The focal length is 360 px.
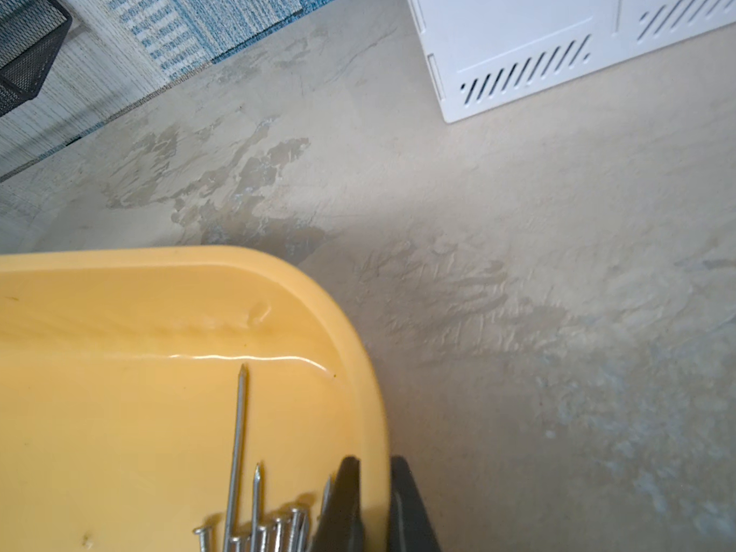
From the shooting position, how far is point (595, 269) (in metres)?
0.137

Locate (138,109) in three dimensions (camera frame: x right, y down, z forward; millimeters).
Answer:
(-276, -187, 439)

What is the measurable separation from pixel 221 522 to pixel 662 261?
18.9cm

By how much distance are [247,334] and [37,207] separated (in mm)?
446

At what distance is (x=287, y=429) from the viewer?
152mm

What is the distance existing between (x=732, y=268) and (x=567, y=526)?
95mm

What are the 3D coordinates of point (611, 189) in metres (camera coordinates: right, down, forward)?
(0.100, -0.033, 0.148)

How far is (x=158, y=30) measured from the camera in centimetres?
41.6

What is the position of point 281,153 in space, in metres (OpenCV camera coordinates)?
(-0.063, -0.083, 0.265)

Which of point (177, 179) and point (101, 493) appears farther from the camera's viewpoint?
point (177, 179)

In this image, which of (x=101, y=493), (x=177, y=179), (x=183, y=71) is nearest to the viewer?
(x=101, y=493)

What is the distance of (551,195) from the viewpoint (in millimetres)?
159

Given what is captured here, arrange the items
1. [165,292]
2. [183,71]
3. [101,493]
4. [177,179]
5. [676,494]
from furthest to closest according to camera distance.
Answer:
[183,71]
[177,179]
[101,493]
[165,292]
[676,494]

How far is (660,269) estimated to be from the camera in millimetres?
128

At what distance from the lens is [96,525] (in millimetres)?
156

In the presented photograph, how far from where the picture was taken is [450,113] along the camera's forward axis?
0.198 metres

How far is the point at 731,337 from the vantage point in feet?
0.365

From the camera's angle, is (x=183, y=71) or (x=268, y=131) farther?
(x=183, y=71)

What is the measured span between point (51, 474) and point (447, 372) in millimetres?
183

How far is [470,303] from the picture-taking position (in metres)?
0.152

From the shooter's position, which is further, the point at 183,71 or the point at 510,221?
the point at 183,71

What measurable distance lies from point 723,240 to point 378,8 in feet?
0.945

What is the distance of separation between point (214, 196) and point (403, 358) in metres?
0.200
